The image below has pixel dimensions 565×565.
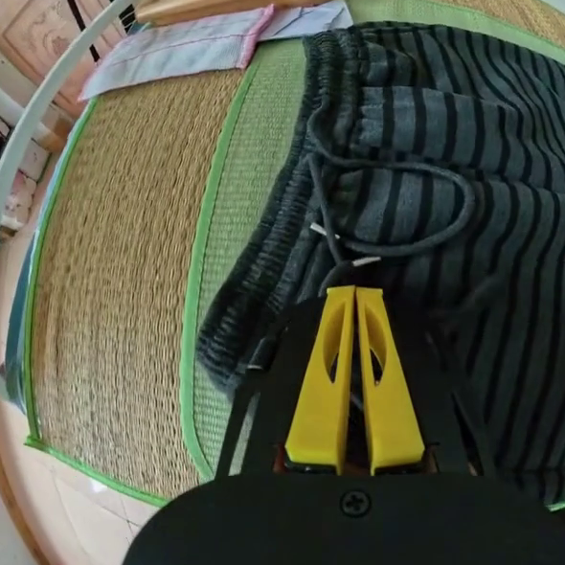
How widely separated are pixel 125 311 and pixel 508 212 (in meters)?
0.35

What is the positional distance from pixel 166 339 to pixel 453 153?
0.978ft

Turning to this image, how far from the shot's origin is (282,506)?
0.04 meters

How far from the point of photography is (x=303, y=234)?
0.20 metres

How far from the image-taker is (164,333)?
0.24 m

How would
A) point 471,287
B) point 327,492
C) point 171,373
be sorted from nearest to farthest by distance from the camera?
point 327,492 → point 471,287 → point 171,373

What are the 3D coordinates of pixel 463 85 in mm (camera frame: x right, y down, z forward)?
(174, -219, 199)

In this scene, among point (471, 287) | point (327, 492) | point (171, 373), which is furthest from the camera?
point (171, 373)

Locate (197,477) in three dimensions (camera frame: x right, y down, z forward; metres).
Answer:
(-0.089, 0.173, 0.208)

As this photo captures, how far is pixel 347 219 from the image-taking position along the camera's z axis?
19.2 centimetres

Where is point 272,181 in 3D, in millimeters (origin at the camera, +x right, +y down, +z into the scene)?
(-12, -89, 235)

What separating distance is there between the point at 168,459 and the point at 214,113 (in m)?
0.35

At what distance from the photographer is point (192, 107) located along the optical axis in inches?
10.98

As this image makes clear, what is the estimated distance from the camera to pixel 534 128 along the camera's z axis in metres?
0.17

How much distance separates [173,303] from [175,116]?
0.22 m

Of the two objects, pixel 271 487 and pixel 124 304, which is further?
pixel 124 304

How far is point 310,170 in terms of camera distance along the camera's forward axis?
8.02 inches

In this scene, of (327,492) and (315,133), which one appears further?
(315,133)

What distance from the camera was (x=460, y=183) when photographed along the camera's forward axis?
0.17 m

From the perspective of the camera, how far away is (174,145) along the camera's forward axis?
0.27m

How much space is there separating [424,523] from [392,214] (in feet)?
0.61

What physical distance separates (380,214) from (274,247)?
0.08m
